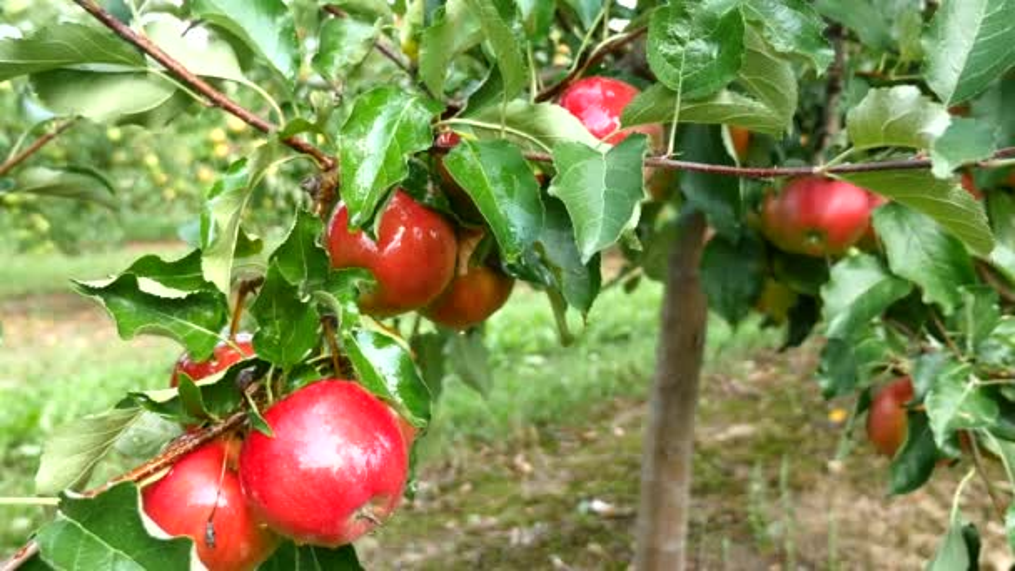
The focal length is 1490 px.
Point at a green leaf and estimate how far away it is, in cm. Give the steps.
Position in the image: (730, 104)
Endpoints: (621, 117), (795, 84)
Size in pixels = sqrt((795 - 621)**2 + (117 - 84)**2) = 177 px
Actual size ~ 8.7 cm
Depth = focal length * actual size / size in pixels = 1490 * 8.7 / 177 = 73.2 cm
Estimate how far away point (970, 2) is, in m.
0.756
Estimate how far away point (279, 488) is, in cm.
66.4
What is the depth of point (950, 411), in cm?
91.4
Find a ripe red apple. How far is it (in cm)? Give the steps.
Position in the image: (326, 464)
Endpoints: (262, 520), (389, 409)
Size in pixels = sqrt((389 - 262)**2 + (520 - 409)**2) = 169 px
Actual size ~ 7.5 cm
Depth = focal length * actual size / size in pixels = 1490 * 7.5 / 169 = 66.1 cm
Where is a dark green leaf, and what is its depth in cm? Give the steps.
Position in the image: (161, 311)
Endpoints: (75, 286), (221, 329)
Size in pixels = sqrt((221 - 75)**2 + (329 - 286)**2) = 152 px
Actual size ~ 7.1 cm
Depth = focal length * actual size / size in pixels = 1490 * 7.1 / 152 = 69.6 cm
